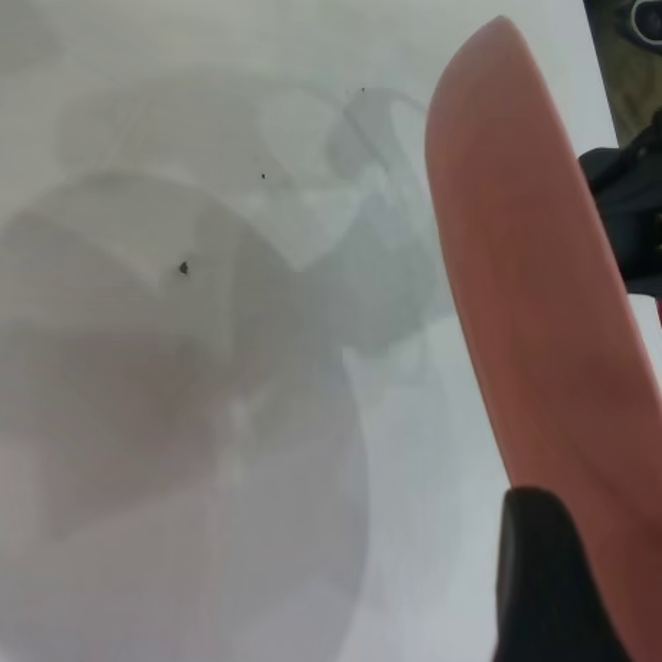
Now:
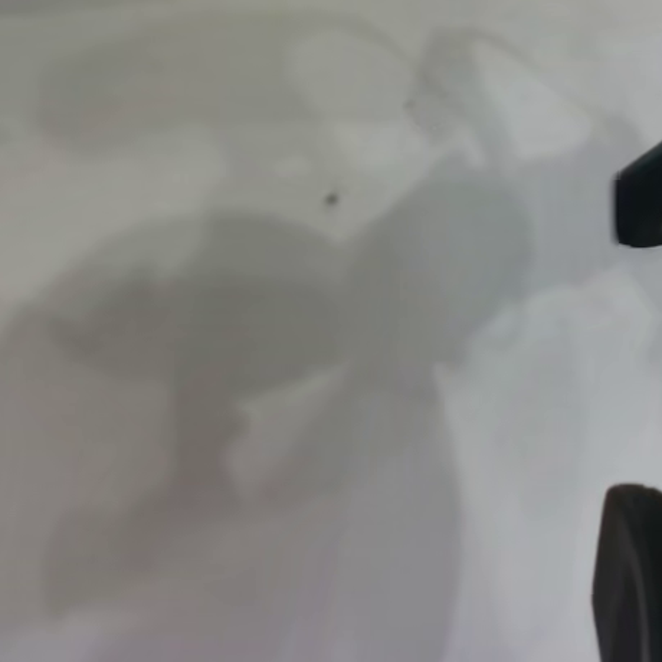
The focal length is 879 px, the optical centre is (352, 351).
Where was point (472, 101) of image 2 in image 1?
[324, 173]
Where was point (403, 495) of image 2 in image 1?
[253, 566]
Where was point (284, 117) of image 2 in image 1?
[128, 187]
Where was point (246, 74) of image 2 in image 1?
[88, 144]
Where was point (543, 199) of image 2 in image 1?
[395, 267]
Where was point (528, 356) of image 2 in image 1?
[382, 420]
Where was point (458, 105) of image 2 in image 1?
[310, 177]
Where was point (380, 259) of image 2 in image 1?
[230, 328]
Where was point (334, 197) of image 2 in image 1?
[186, 268]
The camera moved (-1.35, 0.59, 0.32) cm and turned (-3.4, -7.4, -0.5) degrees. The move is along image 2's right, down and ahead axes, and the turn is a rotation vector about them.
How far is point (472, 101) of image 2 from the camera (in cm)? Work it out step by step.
Match in image 1: (324, 173)
Lens distortion: small
Corrected for the turn = (324, 173) rotated by (3.4, 7.4, 0.5) degrees = (440, 117)
Parallax in x = 440 - 472 = -32 px
Pixels from centre = 440 - 352 = 88 px
Depth = (focal length * move right - pixels from centre * move ahead) / parallax = (879 * (-1.35) - 88 * 0.32) / (-32) = (-1186.65 - 28.16) / (-32) = -1214.81 / (-32) = 38.0 cm
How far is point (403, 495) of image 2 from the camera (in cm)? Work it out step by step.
Match in image 1: (253, 566)
Lens distortion: small
Corrected for the turn = (253, 566) rotated by (3.4, 7.4, 0.5) degrees = (366, 510)
Parallax in x = 366 - 403 = -37 px
Pixels from centre = 366 - 352 = 14 px
Depth = (focal length * move right - pixels from centre * move ahead) / parallax = (879 * (-1.35) - 14 * 0.32) / (-37) = (-1186.65 - 4.48) / (-37) = -1191.13 / (-37) = 32.2 cm
